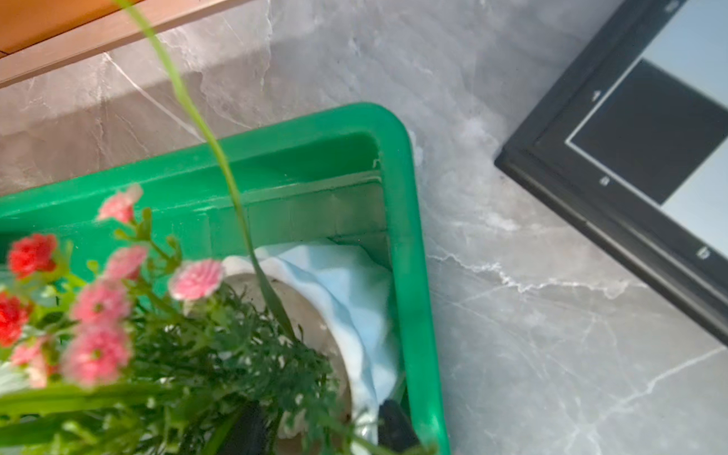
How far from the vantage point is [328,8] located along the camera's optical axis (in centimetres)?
20.7

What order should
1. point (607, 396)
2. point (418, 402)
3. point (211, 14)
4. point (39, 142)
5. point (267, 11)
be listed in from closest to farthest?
point (418, 402) → point (607, 396) → point (267, 11) → point (211, 14) → point (39, 142)

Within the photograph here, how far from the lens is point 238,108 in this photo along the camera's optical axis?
0.727 ft

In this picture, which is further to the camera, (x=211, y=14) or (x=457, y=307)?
(x=211, y=14)

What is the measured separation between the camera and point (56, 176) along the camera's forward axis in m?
0.259

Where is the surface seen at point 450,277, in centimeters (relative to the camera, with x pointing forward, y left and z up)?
(19.4, -4.1, -2.2)

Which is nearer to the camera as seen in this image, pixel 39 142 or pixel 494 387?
pixel 494 387

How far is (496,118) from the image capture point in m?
0.188

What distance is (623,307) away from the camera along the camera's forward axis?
0.584 ft

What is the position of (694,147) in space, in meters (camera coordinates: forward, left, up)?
(0.139, -0.109, 0.025)

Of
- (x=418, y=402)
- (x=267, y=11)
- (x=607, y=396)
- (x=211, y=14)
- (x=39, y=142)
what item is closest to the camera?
(x=418, y=402)

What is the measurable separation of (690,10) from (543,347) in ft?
0.432

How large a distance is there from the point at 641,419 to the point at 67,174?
1.200ft

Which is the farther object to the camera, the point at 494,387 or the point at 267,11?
the point at 267,11

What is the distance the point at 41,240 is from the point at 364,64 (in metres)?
0.172

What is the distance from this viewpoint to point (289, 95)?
8.41 inches

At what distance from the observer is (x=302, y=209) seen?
20.8 centimetres

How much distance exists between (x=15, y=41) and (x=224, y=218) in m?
0.271

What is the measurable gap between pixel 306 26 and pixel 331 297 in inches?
6.24

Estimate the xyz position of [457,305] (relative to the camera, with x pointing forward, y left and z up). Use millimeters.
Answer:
(193, -45, -35)

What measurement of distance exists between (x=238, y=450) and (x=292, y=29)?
0.672ft

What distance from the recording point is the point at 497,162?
18.7 centimetres

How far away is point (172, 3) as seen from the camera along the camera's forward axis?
9.74 inches
